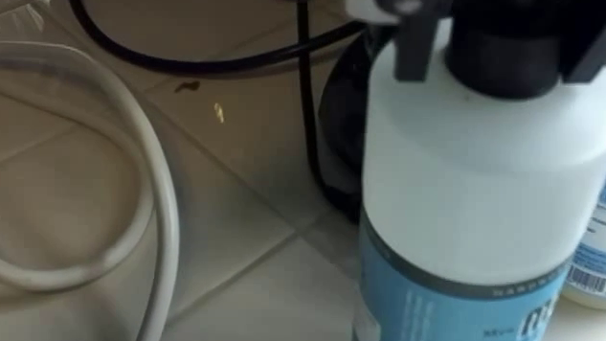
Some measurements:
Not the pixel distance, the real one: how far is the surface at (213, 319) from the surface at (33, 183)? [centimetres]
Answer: 9.1
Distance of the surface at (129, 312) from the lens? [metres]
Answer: 0.232
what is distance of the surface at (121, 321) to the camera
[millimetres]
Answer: 230
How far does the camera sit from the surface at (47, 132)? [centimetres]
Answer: 28.6
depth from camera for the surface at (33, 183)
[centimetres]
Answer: 26.9
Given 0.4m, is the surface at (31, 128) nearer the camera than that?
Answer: Yes
